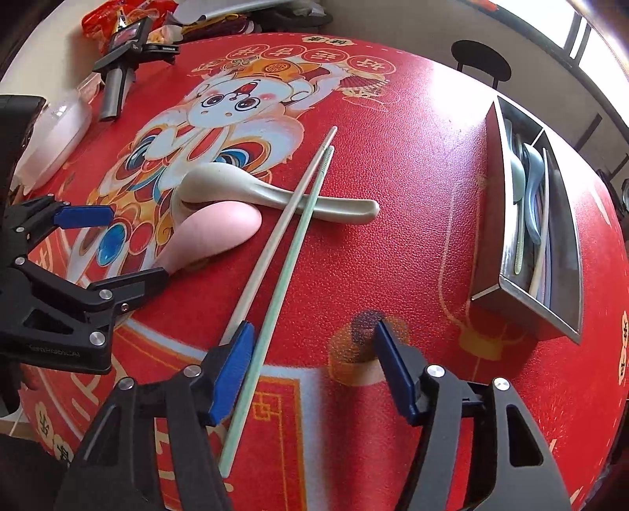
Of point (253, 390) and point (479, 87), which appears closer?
point (253, 390)

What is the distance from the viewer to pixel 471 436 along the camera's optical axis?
0.316 ft

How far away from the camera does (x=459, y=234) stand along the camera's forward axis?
150 millimetres

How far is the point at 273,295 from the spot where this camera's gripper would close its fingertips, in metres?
0.03

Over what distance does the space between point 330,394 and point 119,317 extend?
0.494 ft

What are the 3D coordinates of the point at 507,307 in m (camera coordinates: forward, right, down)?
(0.110, 0.119, 0.028)

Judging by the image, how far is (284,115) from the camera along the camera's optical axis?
0.659ft

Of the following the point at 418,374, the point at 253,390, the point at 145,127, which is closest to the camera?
the point at 418,374

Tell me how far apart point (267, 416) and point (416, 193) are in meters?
0.17

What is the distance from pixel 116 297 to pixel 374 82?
1.074 feet

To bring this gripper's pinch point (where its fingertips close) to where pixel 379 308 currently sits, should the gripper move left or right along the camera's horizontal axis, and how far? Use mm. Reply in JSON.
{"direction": "right", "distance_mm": 37}

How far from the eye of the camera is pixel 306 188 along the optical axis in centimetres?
15.6

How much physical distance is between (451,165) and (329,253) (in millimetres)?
141

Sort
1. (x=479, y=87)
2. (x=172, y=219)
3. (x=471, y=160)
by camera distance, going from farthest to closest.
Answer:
(x=479, y=87) → (x=471, y=160) → (x=172, y=219)

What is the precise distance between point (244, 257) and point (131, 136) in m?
0.25

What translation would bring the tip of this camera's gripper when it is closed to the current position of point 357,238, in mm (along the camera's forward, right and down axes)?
(20, 27, -51)

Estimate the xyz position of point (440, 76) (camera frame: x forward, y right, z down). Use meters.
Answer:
(0.261, 0.206, -0.299)

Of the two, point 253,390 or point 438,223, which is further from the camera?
point 438,223

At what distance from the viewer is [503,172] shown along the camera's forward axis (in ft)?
0.42

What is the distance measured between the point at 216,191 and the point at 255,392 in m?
0.13

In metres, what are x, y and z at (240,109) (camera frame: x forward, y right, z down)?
(0.209, -0.075, -0.159)

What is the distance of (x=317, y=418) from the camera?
0.357ft

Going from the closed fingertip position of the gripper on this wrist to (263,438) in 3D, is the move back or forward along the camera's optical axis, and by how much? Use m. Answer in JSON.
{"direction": "back", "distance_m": 0.025}

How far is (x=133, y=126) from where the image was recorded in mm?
219

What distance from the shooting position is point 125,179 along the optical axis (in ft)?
0.59

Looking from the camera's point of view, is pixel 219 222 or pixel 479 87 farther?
pixel 479 87

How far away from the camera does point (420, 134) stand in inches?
7.52
